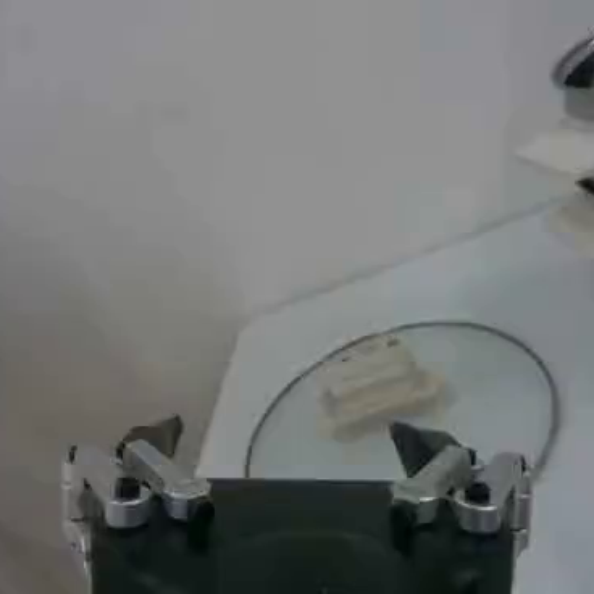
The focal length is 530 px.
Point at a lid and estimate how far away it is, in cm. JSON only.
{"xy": [493, 402], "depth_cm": 45.4}
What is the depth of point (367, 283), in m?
0.74
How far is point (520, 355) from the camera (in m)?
0.48
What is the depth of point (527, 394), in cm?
44.3
